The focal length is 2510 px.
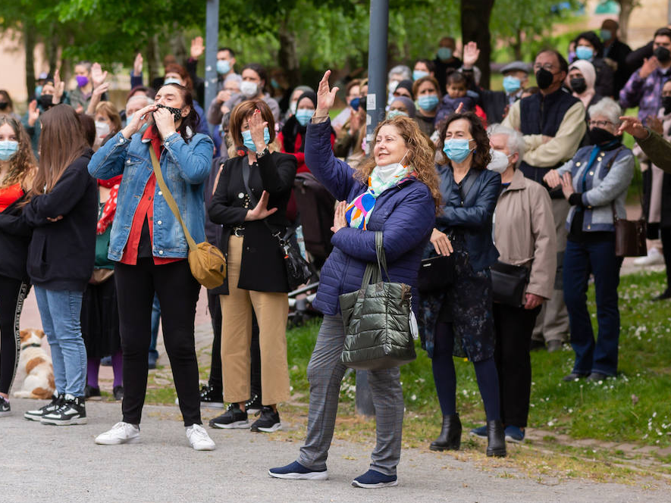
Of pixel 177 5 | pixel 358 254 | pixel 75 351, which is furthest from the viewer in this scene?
pixel 177 5

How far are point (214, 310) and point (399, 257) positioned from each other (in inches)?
186

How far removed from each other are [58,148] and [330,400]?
327cm

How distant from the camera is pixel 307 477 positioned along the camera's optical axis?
45.4 feet

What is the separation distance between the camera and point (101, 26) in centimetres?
5832

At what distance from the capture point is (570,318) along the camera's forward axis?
19.2m

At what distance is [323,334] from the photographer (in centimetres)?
1390

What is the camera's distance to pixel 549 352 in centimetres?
2078

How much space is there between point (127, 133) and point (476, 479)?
288 cm

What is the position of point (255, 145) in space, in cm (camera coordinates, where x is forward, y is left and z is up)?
(1576, 50, 67)

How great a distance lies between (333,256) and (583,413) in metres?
4.39

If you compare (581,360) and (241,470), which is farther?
(581,360)

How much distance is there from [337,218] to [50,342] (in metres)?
3.28

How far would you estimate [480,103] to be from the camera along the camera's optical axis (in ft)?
81.1

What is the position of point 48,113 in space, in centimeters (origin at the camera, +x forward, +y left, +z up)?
(1619, 185, 89)

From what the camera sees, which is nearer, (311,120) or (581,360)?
(311,120)

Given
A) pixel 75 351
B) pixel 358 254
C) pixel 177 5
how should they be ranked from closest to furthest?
pixel 358 254, pixel 75 351, pixel 177 5

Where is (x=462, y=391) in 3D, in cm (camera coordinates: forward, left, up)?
(1922, -97, -107)

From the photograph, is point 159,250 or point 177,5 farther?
point 177,5

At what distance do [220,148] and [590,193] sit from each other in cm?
844

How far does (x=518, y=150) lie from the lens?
1725cm

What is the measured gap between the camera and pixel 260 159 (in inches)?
623

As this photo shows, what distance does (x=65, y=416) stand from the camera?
1639 centimetres
